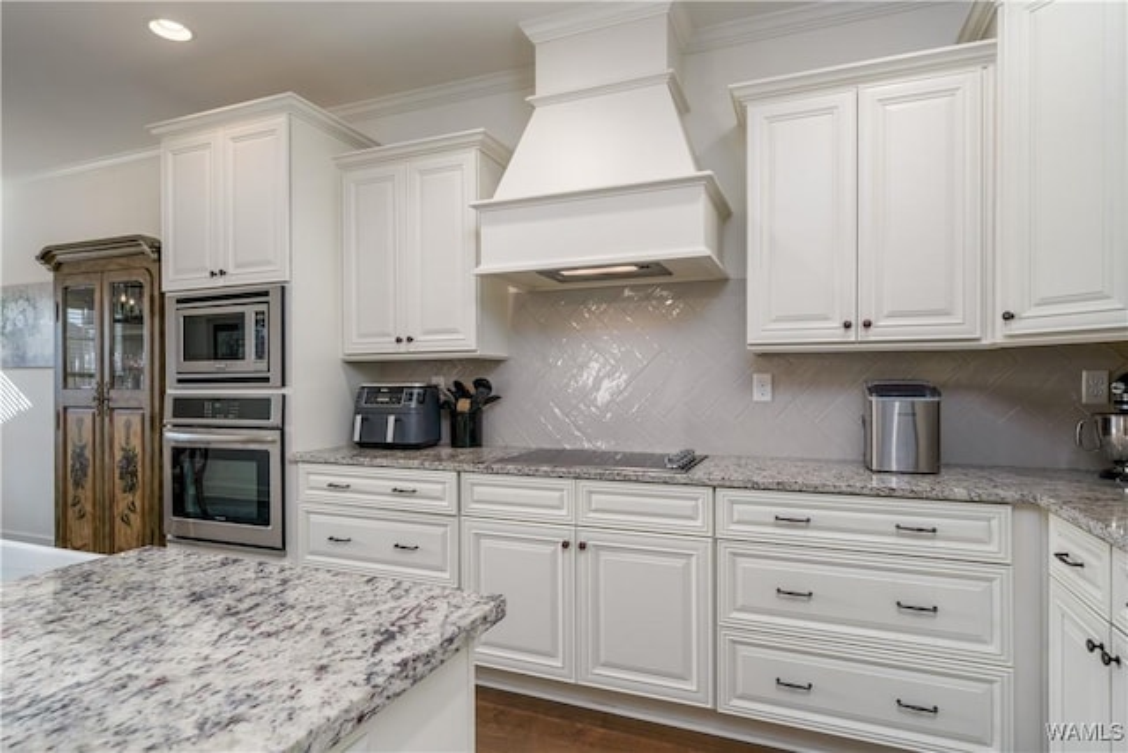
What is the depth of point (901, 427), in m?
2.049
